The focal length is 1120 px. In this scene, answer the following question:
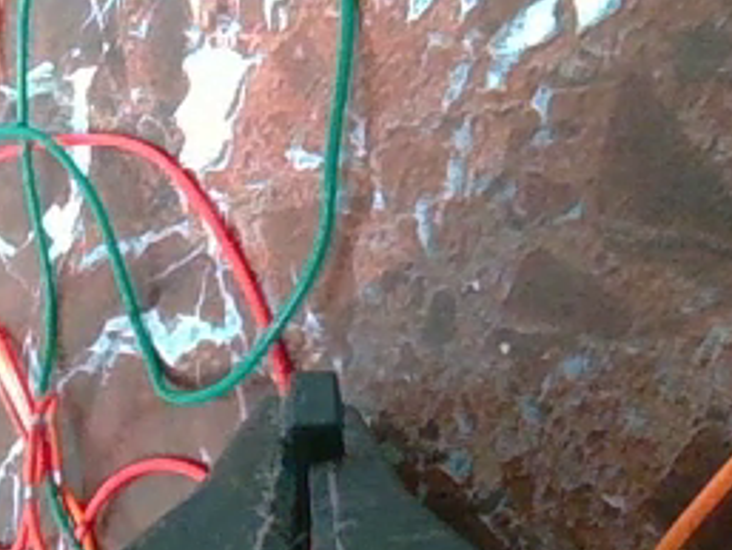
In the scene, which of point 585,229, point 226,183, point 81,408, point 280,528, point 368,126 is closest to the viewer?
point 280,528

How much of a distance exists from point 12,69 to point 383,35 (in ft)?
0.338

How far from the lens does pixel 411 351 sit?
0.143m

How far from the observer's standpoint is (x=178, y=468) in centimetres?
18.1

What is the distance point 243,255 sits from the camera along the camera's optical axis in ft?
0.547

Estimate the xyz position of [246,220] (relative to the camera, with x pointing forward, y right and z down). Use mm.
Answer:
(166, -18, -8)

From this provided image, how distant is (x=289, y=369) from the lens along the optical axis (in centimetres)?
16.0

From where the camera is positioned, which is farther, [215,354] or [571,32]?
[215,354]

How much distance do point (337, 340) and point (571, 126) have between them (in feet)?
0.152

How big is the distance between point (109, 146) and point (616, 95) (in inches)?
3.99

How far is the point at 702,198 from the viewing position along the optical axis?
0.372ft

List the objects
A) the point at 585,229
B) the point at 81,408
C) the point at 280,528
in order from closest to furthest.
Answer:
the point at 280,528
the point at 585,229
the point at 81,408

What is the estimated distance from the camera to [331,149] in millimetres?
151

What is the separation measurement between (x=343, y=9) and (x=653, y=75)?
4.8 cm

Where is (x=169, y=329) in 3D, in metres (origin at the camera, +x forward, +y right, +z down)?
(0.181, -0.032, 0.009)

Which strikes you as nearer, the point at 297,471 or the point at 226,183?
the point at 297,471

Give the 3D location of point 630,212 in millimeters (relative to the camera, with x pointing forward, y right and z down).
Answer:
(119, 28, -7)

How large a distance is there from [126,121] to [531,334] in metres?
0.090

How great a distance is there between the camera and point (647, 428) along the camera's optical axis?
11.9 centimetres

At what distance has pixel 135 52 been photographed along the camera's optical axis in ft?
0.608

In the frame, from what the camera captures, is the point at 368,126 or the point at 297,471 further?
the point at 368,126

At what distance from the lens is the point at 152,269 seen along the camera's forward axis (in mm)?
184

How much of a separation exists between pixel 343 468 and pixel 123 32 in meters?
0.103
